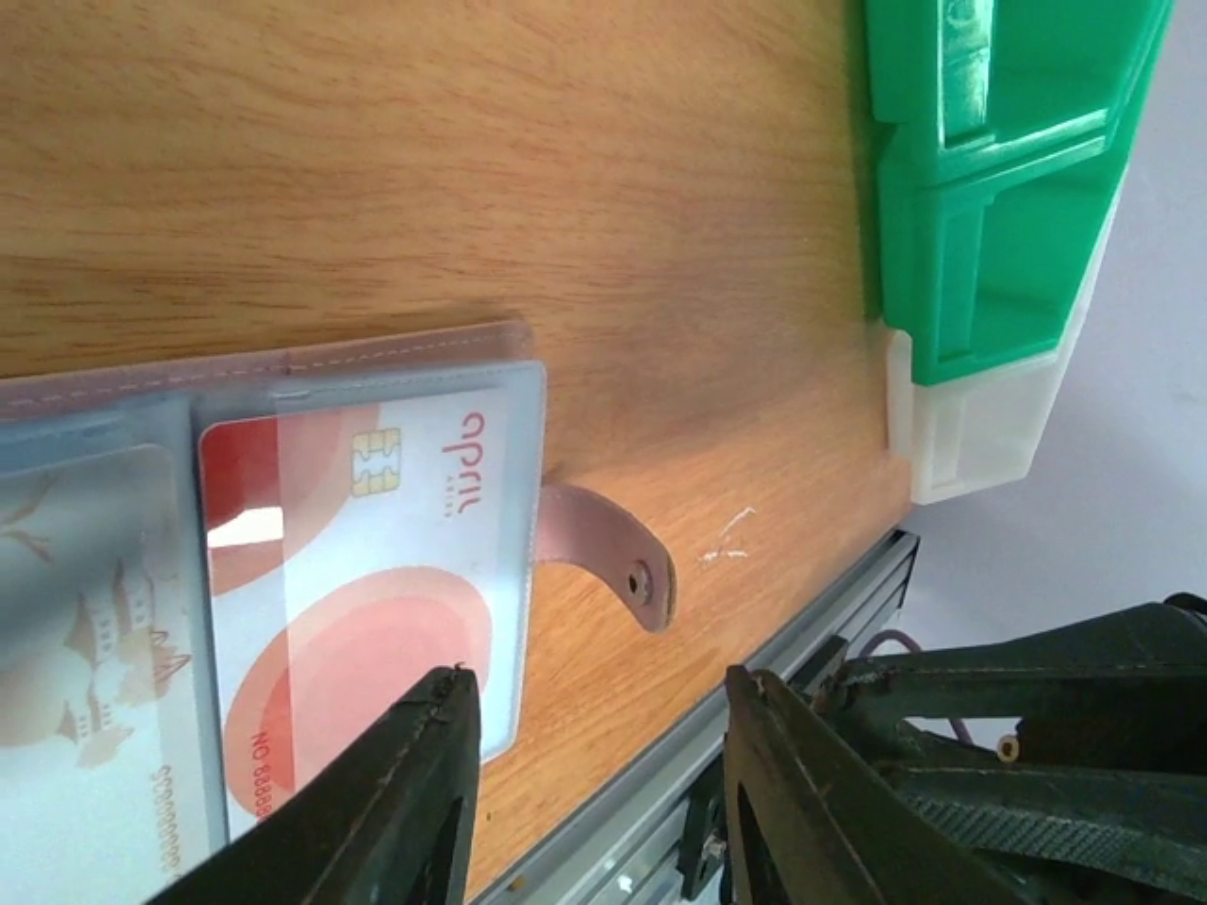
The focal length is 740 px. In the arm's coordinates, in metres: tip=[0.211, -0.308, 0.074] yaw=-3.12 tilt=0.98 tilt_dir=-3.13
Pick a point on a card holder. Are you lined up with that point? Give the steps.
Card holder: pixel (249, 542)
Where the gripper would land if it went straight down: (340, 569)
Error right in the image: about -0.013 m
Error up in the image: about 0.012 m
Image right, in the arm's axes = (cos(yaw), sin(yaw)) = (cos(-3.12), sin(-3.12)) = (-1.000, -0.022)
Image up, in the arm's axes = (-sin(yaw), cos(yaw)) = (0.022, -1.000)
Move = error right * image right + error up * image up = -0.013 * (-1.000, -0.022) + 0.012 * (0.022, -1.000) = (0.013, -0.012) m
Goal = tip + move = (0.211, -0.308) + (0.013, -0.012) = (0.224, -0.320) m
Distance to move = sqrt(0.013^2 + (-0.012)^2) = 0.018 m
Lined up (within 0.02 m)? 0.018 < 0.02, so yes
